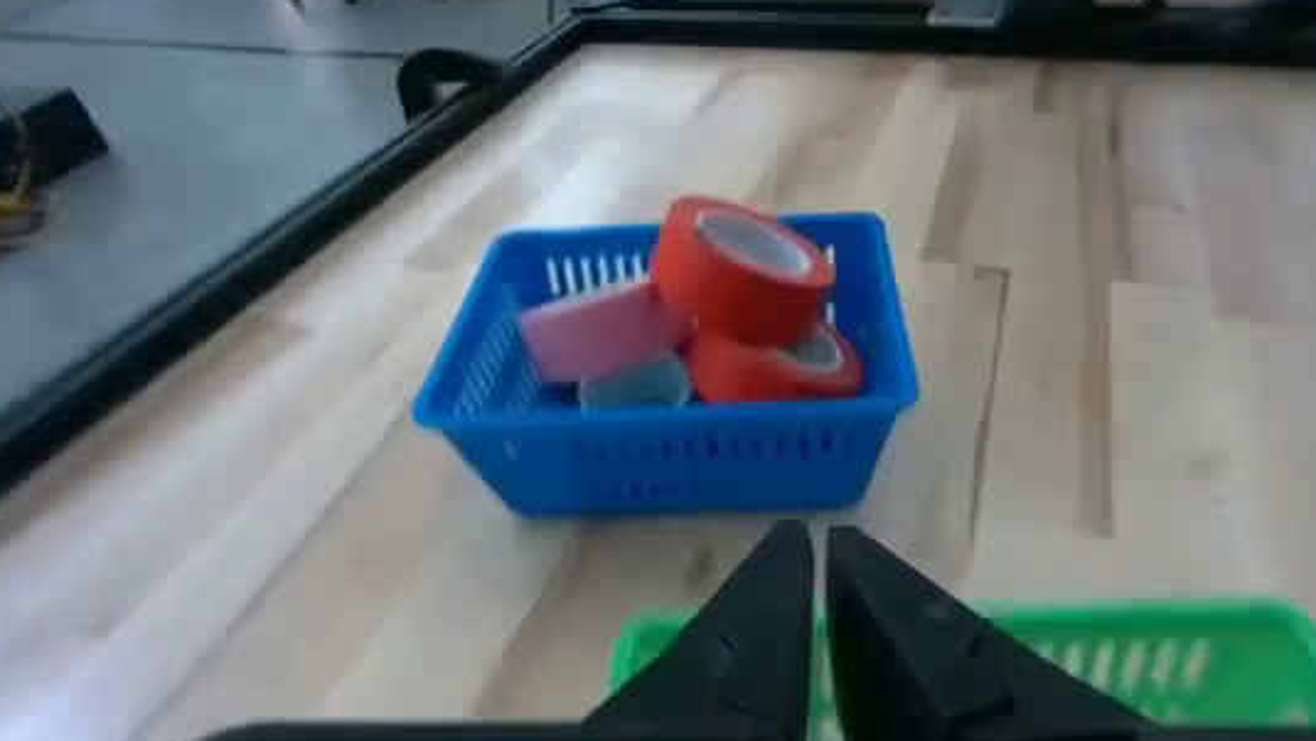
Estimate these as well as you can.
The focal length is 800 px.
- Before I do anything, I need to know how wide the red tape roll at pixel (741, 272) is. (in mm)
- 57 mm
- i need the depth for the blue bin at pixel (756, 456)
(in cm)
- 25 cm
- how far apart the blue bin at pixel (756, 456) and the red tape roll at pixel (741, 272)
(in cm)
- 6 cm
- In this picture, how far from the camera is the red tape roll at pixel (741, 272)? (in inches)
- 10 in
